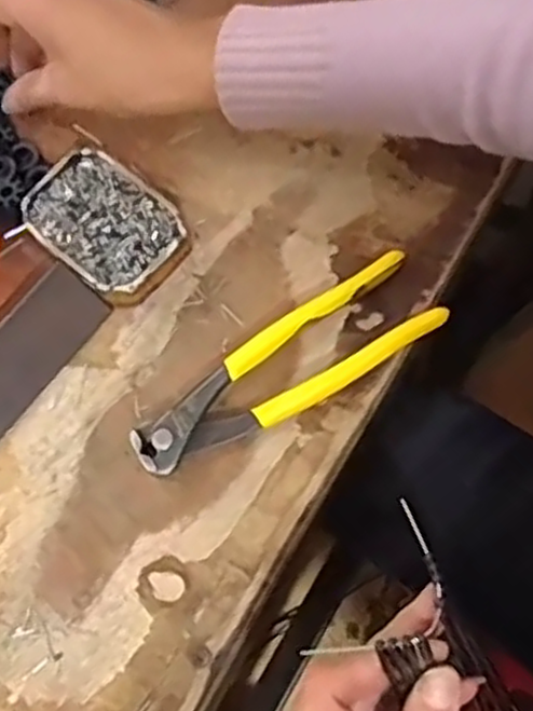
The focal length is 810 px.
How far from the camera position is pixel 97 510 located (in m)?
0.401

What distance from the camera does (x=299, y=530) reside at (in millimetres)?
387

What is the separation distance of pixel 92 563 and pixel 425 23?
11.60 inches

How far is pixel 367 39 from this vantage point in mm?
367

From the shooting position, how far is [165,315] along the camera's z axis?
0.433 metres

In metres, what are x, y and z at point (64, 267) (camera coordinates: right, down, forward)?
(-0.105, -0.046, 0.424)

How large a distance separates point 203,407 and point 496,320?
0.791 metres

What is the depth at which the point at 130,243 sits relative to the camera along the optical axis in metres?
0.438

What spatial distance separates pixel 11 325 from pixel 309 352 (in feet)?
0.508

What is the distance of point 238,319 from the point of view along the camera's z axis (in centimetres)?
42.8

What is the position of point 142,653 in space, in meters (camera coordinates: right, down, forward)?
(-0.056, 0.137, 0.370)

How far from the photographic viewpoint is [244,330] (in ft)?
1.399

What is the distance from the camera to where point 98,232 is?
1.447 feet

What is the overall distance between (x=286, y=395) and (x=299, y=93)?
5.74 inches

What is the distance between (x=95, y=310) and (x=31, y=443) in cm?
7.7

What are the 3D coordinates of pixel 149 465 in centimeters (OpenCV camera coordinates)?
(-5.6, 5.4, 39.2)

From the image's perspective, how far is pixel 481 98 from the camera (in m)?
0.360

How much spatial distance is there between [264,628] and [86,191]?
0.730m
